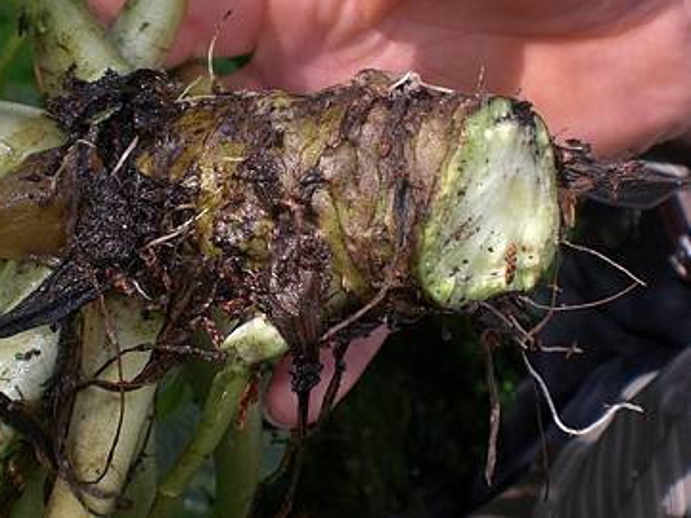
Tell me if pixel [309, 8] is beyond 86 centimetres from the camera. No.
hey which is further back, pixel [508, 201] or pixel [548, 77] Pixel [548, 77].
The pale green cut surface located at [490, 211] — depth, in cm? Roughly 42.9 centimetres.
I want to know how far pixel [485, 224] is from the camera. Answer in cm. Roughly 42.9 centimetres.
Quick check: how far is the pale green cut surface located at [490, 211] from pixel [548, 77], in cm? Roughly 17.3 centimetres.
